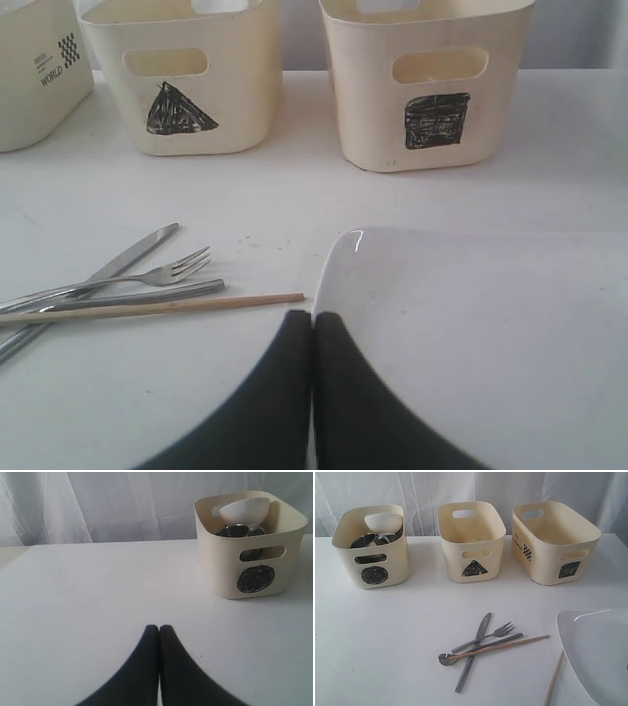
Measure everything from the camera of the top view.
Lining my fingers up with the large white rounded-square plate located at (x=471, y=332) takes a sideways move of 4 inches to the right.
